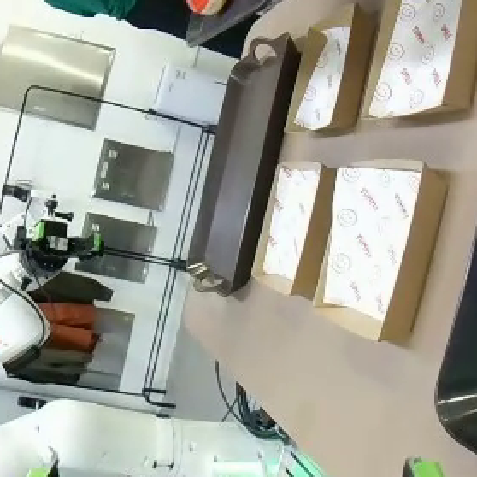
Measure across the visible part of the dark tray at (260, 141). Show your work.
True size ≈ 40.1 cm
Opposite edges: (213, 289), (272, 40)
Apparent size = sqrt((272 - 213)^2 + (289 - 40)^2) = 256 px
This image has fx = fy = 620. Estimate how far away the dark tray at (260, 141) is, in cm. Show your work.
Depth = focal length * true size / apparent size = 620 * 40.1 / 256 = 97.1 cm
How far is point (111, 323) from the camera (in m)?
4.47
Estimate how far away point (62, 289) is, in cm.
422.0
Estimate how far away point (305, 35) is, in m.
0.81
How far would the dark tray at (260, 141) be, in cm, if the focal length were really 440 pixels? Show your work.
Depth = focal length * true size / apparent size = 440 * 40.1 / 256 = 68.9 cm
